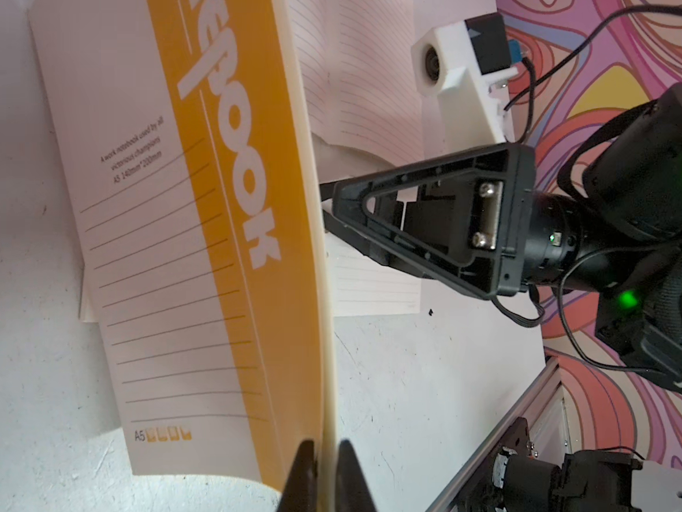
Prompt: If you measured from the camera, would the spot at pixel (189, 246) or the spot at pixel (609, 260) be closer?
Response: The spot at pixel (189, 246) is closest.

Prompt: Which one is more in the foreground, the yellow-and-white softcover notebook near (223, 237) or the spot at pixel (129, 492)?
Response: Looks like the yellow-and-white softcover notebook near (223, 237).

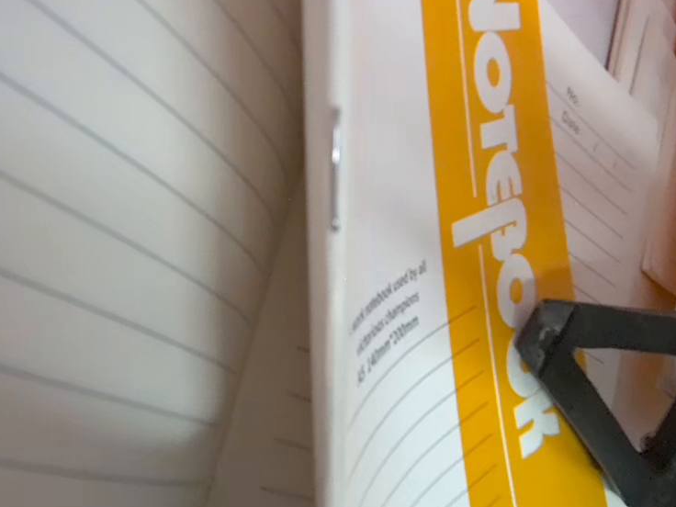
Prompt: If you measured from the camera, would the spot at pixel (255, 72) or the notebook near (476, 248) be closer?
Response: The spot at pixel (255, 72) is closest.

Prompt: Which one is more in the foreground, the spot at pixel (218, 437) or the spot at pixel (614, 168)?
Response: Looks like the spot at pixel (218, 437).

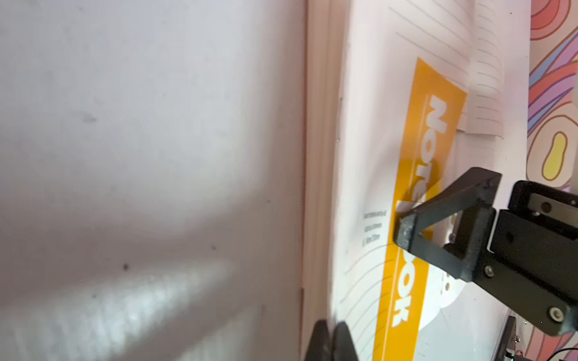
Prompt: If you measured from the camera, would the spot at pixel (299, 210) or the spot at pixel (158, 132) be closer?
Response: The spot at pixel (158, 132) is closest.

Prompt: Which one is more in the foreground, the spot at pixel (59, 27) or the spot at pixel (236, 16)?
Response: Looks like the spot at pixel (59, 27).

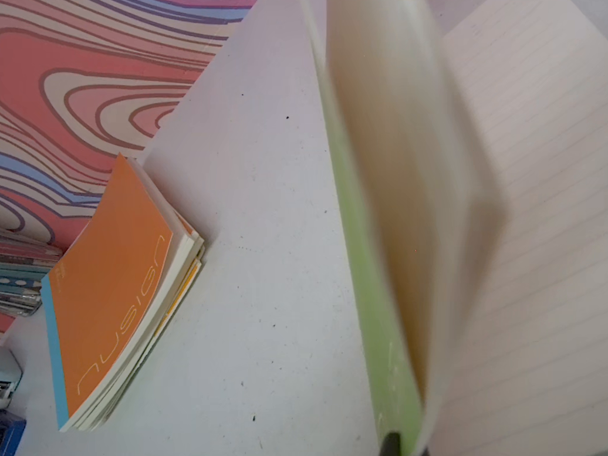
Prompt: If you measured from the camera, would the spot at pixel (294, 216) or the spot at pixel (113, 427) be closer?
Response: The spot at pixel (294, 216) is closest.

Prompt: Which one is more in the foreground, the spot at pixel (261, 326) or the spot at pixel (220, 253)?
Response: Looks like the spot at pixel (261, 326).

